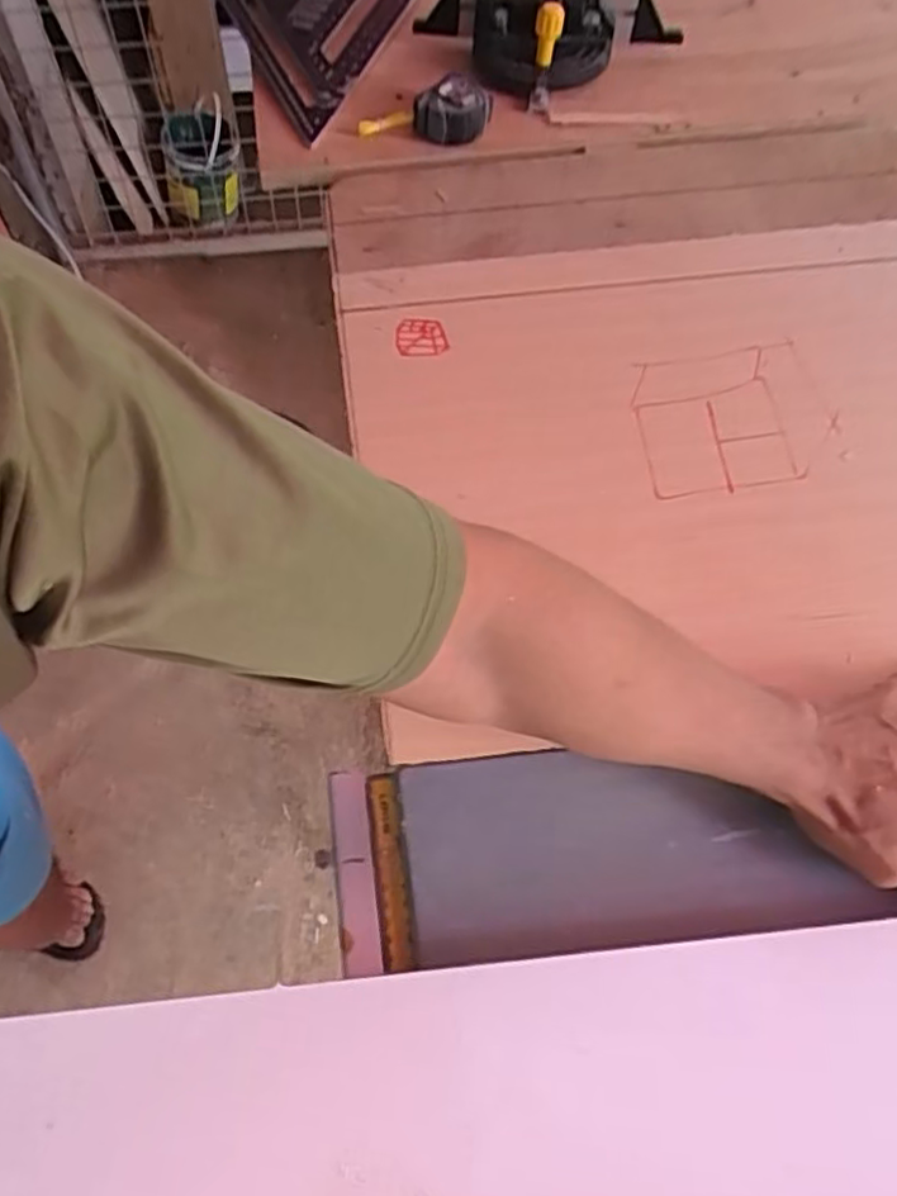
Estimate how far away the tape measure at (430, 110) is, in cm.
81.3
